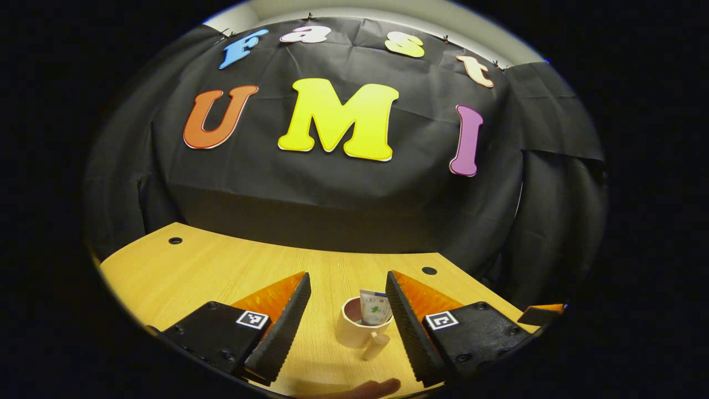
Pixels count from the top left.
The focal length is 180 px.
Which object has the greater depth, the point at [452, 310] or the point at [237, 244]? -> point at [237, 244]
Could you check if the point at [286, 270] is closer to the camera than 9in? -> no
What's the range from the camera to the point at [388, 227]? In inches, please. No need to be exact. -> 22
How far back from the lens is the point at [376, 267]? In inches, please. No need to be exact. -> 19
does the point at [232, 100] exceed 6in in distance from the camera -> yes
